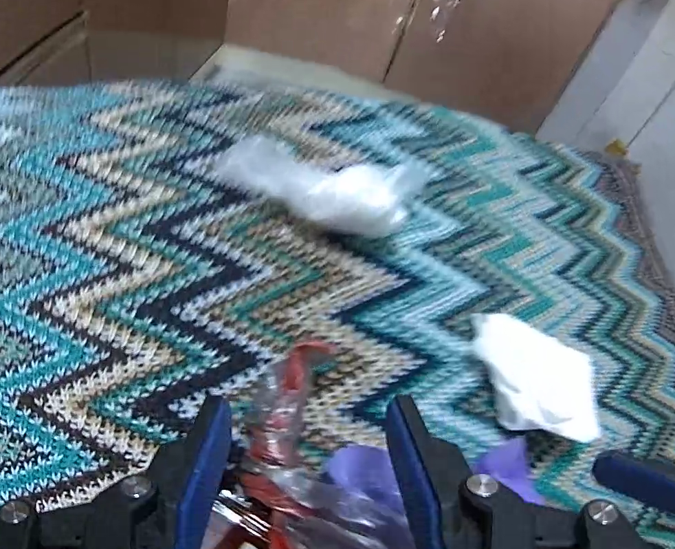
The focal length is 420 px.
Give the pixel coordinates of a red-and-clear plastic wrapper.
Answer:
[286, 437]

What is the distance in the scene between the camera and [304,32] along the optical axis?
954 millimetres

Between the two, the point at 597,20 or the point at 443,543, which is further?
the point at 597,20

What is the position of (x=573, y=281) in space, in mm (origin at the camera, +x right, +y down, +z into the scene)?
(157, 3, 249)

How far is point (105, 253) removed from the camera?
17.0 cm

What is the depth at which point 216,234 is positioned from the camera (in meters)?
0.192

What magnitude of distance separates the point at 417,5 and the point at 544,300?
0.903 meters

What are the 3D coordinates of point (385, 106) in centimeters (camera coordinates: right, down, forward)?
(3.5, -11.9, 28.2)

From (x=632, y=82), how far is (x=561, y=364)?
0.896 m

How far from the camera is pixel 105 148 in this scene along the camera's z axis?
20.0 cm

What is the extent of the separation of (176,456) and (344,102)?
0.246 metres

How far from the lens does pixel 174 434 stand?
13.9 cm

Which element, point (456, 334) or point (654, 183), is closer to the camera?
point (456, 334)

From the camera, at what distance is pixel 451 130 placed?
28.5 cm

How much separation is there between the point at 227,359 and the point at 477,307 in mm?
128

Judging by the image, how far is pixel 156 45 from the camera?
633mm

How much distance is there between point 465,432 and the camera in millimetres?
172

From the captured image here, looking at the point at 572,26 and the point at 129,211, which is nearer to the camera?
the point at 129,211
